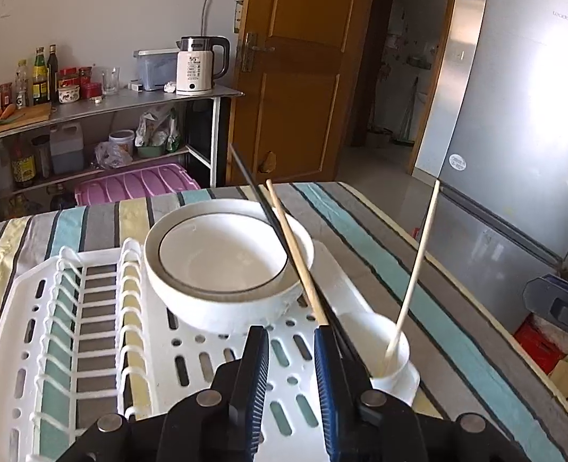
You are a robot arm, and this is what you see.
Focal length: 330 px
* **measured depth of the white dish rack at x=33, y=358:** 0.222 m
* **the pale wooden chopstick at x=417, y=266 vs the fridge at x=537, y=117 nearer:** the pale wooden chopstick
* **closest between pixel x=438, y=122 and pixel x=99, y=77:** pixel x=99, y=77
* **pixel x=397, y=212 depth (from camera):** 2.199 m
* **more distant of pixel x=390, y=167 / pixel x=142, y=319:** pixel x=390, y=167
* **viewer distance to pixel x=167, y=94:** 1.193 m
* **distance from camera to pixel x=123, y=422:** 0.064 m
